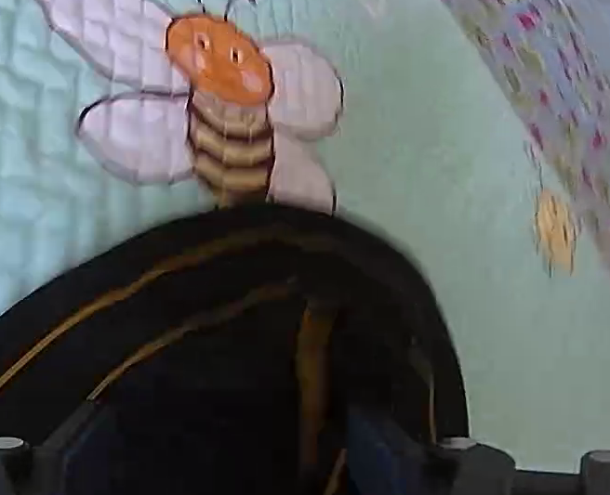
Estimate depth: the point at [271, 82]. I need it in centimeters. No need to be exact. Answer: 34 cm.
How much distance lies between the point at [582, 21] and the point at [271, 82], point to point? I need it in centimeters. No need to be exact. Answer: 194 cm.
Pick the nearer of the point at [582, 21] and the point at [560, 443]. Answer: The point at [560, 443].
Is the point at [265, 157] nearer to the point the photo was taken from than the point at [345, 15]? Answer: Yes.
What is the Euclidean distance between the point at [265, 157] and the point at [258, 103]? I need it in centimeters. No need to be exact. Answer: 3 cm.
